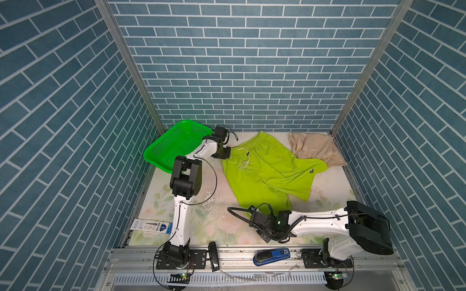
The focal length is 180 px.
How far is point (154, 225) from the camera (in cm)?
83.4
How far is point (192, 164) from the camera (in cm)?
60.6
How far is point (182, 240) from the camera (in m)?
0.646
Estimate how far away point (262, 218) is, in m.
0.641
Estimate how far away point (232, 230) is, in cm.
83.7
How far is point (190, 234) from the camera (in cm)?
82.8
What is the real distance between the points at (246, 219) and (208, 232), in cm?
30.1
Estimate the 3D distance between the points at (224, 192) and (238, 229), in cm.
20.5
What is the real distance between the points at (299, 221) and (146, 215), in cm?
73.7
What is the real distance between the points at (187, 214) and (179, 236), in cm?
8.3
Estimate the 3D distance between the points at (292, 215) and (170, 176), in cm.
72.9
